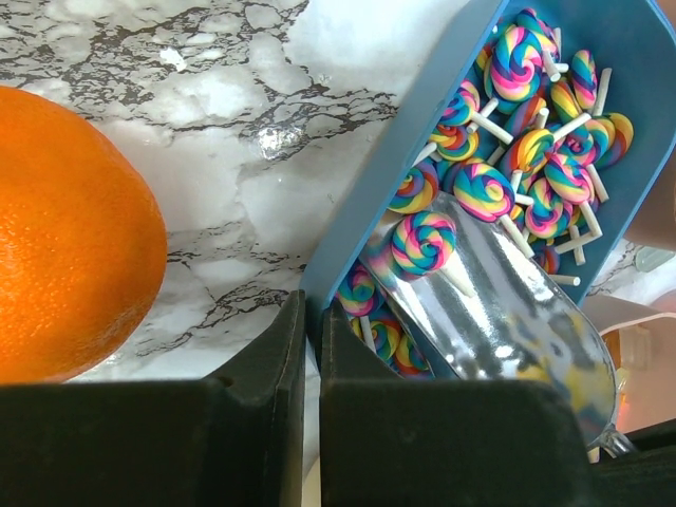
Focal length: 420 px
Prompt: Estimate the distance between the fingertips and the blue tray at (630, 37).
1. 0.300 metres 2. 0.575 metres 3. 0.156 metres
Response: 3

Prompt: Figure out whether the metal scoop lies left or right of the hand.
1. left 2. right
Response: 2

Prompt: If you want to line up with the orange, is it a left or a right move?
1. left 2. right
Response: 1

